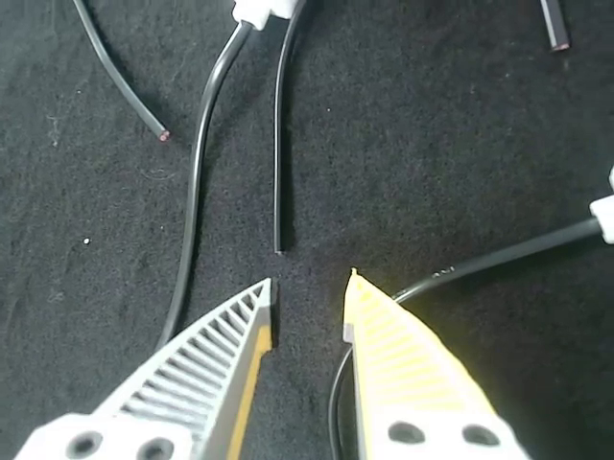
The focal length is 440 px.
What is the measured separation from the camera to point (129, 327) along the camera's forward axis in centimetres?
17.2

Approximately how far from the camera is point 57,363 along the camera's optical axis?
0.600 feet

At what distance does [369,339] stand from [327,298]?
4.8 cm

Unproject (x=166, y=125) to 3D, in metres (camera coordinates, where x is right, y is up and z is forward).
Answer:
(-0.050, 0.038, 0.168)

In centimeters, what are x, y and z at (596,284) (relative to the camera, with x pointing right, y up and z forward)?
(8.3, -1.7, 12.1)

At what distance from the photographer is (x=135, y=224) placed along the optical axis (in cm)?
17.2

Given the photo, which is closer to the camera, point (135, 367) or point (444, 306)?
point (444, 306)

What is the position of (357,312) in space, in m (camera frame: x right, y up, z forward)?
(0.015, -0.022, 0.109)

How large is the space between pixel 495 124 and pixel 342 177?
0.159 ft

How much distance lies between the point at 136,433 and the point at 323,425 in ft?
0.284

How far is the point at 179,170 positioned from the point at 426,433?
0.421ft

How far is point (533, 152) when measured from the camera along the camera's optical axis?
0.128 m

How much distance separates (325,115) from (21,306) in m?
0.154

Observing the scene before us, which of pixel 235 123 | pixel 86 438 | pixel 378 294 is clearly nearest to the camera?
pixel 86 438

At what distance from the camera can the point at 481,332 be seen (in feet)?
0.428

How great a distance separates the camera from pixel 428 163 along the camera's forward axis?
0.137 m

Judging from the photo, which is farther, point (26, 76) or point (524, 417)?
point (26, 76)

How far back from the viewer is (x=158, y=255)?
0.168 metres

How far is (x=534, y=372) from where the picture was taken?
12.5cm

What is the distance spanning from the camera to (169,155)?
0.168m

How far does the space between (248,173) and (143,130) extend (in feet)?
0.162

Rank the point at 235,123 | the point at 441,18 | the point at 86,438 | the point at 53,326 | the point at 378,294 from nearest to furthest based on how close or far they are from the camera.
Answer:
the point at 86,438 → the point at 378,294 → the point at 441,18 → the point at 235,123 → the point at 53,326

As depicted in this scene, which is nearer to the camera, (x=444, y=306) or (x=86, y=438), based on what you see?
(x=86, y=438)
